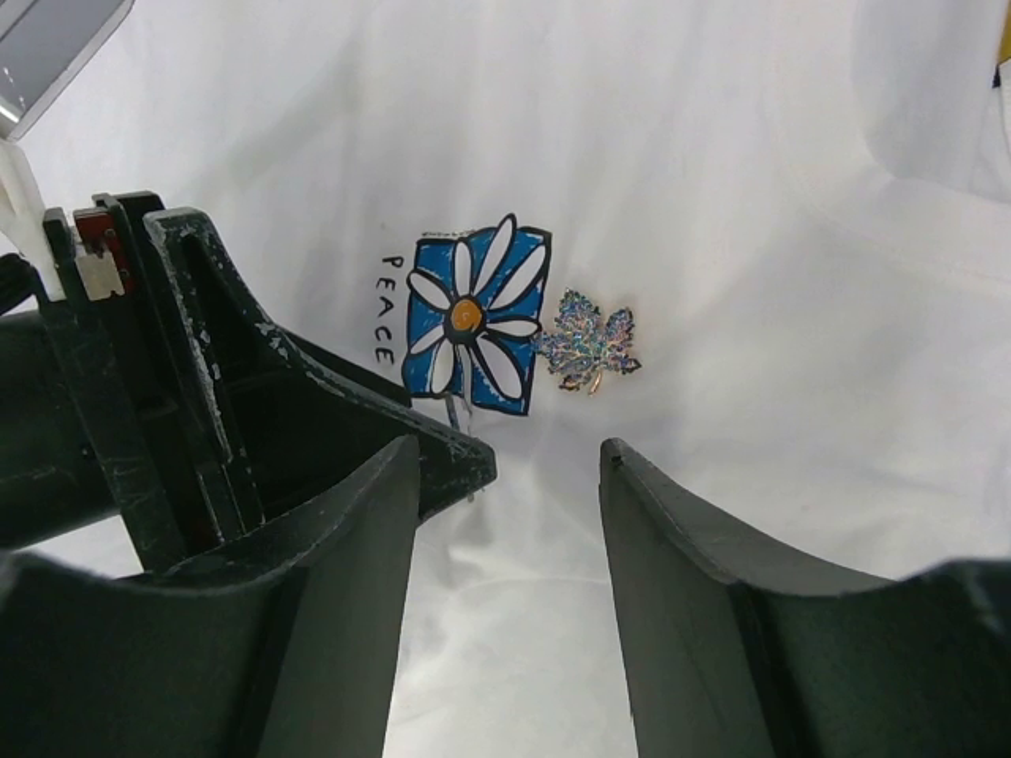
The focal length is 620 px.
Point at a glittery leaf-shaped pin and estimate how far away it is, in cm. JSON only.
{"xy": [588, 346], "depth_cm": 24.0}
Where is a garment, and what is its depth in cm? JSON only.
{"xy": [724, 165], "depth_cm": 22.9}
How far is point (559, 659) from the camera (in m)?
0.233
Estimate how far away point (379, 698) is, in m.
0.105
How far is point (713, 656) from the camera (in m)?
0.064
